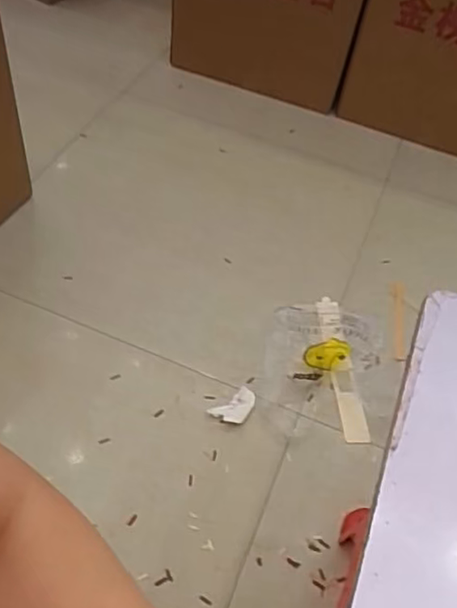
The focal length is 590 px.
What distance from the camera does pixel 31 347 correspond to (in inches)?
45.78

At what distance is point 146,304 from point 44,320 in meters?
0.217

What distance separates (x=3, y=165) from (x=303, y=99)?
120.4 cm

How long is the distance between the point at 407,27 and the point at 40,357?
46.26 inches

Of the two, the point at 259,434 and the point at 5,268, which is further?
the point at 5,268

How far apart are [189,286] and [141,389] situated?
0.982 feet

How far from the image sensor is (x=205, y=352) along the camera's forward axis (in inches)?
47.40

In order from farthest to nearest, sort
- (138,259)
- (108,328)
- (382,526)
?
(138,259), (108,328), (382,526)

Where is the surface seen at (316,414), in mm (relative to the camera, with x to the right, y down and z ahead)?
(167, 211, 1127)

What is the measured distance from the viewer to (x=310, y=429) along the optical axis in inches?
43.48

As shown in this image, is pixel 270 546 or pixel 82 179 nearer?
pixel 270 546

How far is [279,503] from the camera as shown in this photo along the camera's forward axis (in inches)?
39.41

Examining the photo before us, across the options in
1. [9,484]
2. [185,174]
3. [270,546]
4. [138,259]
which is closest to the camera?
[9,484]

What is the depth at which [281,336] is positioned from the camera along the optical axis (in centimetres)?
123.3

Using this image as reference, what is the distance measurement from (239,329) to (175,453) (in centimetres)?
32.5

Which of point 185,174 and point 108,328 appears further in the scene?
point 185,174

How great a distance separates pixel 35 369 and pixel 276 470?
0.492 meters

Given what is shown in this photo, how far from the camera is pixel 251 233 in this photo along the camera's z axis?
144.4 centimetres

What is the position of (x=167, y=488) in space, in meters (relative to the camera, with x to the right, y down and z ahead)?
(-0.104, 0.314, 0.996)

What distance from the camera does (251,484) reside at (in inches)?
39.94

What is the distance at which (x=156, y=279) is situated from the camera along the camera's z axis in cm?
133.3

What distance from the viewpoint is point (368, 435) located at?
1.099 meters

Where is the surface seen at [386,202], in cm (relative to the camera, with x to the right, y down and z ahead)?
(39.5, -25.5, 151.0)
